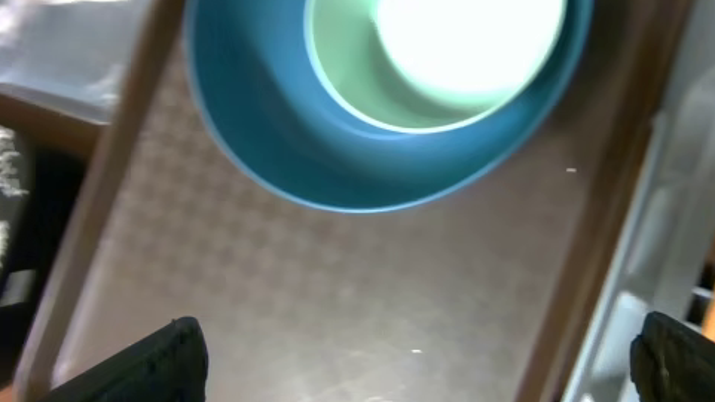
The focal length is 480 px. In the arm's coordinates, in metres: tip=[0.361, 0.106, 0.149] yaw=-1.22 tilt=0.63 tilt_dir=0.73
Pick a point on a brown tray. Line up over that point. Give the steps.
Brown tray: at (394, 322)
Spot straight below the gripper: (495, 295)
Error right in the picture ≈ -0.053 m
Error up in the picture ≈ -0.015 m
Picture right, in the arm's axes = (cos(yaw), sin(yaw)) = (cos(-1.22), sin(-1.22)) = (0.344, -0.939)
Picture up, in the arm's axes = (-sin(yaw), cos(yaw)) = (0.939, 0.344)
Move = error right · picture right + error up · picture up = -0.053 · (0.344, -0.939) + (-0.015) · (0.939, 0.344) = (-0.032, 0.045) m
New position = tip + move = (0.361, 0.106) + (-0.032, 0.045) = (0.329, 0.151) m
Length of the move = √((-0.032)² + 0.045²) = 0.055 m
Already lined up (within 0.02 m)? 0.055 ≥ 0.02, so no
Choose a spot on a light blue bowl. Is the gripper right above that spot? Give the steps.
Light blue bowl: at (348, 167)
Spot straight below the gripper: (495, 295)
Error right in the picture ≈ -0.076 m
Error up in the picture ≈ 0.067 m
Picture right, in the arm's axes = (cos(yaw), sin(yaw)) = (cos(-1.22), sin(-1.22)) = (0.344, -0.939)
Picture up, in the arm's axes = (-sin(yaw), cos(yaw)) = (0.939, 0.344)
Move = error right · picture right + error up · picture up = -0.076 · (0.344, -0.939) + 0.067 · (0.939, 0.344) = (0.037, 0.094) m
New position = tip + move = (0.361, 0.106) + (0.037, 0.094) = (0.398, 0.200) m
Length of the move = √(0.037² + 0.094²) = 0.101 m
Lined up (within 0.02 m)? 0.101 ≥ 0.02, so no
